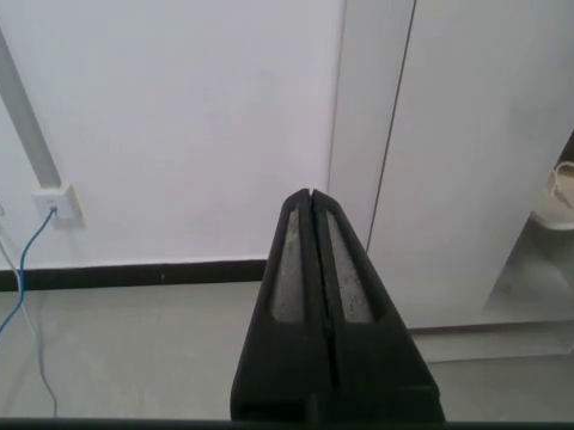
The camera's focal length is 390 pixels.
The actual distance between pixel 501,206 and pixel 77,68 is close to 0.597 metres.
Of pixel 533,350 and pixel 77,68, the one with the larger depth is pixel 533,350.
Pixel 249,208 has a depth from the camera of 0.728 metres.
Measured from the camera, the closer of pixel 565,289 and pixel 501,206 is pixel 501,206.
The distance between the lens and pixel 163,127 is 0.619 metres.
The z-distance from the camera to pixel 536,131 is 0.421 metres.
